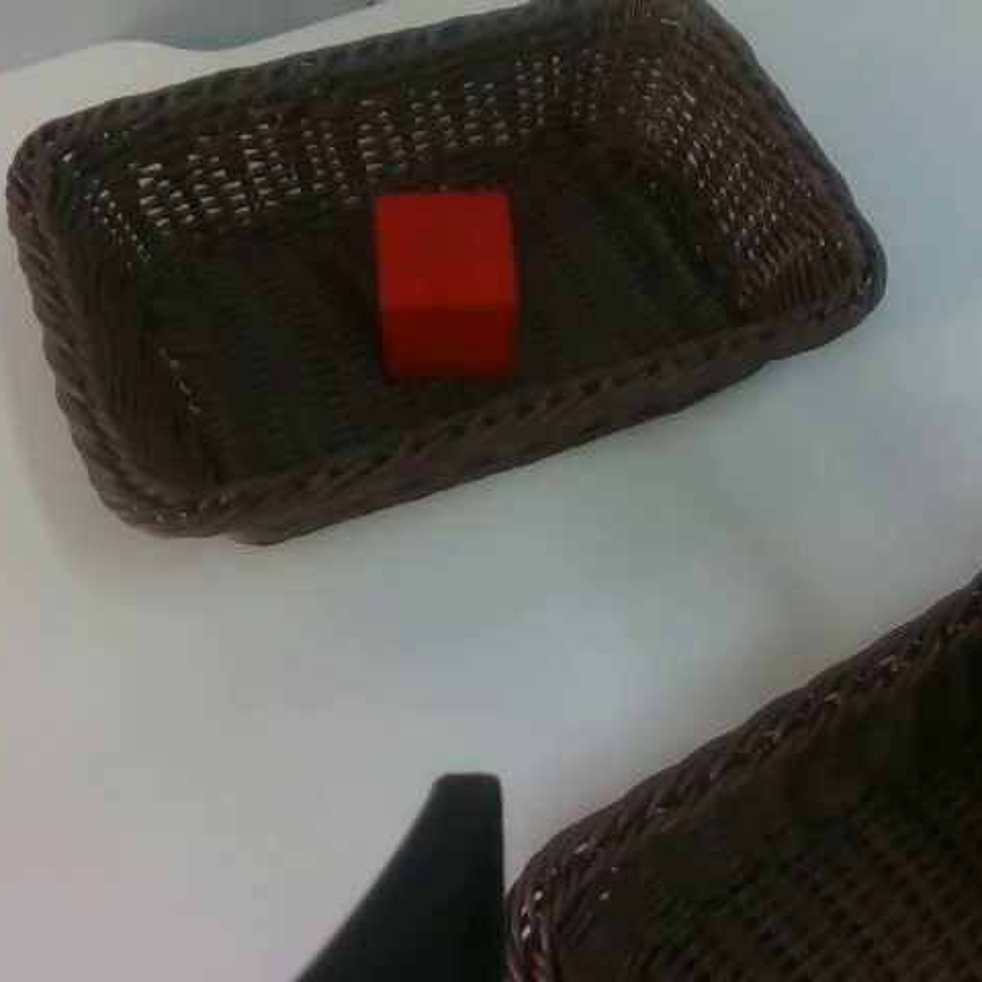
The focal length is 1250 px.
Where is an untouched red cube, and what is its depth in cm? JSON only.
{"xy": [440, 244], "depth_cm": 45.5}
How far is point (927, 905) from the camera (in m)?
0.41
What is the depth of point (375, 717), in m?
0.44
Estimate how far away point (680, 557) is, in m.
0.48
